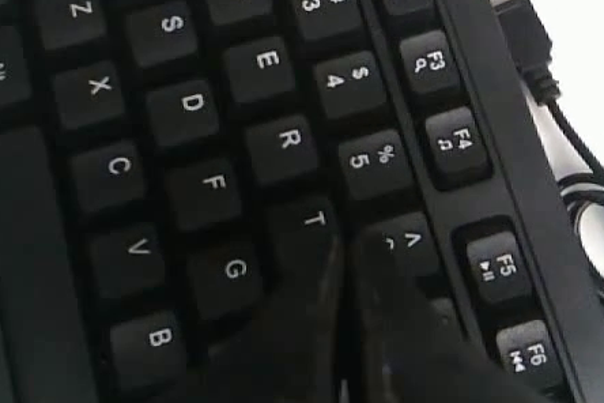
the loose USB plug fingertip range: 3.7 inches
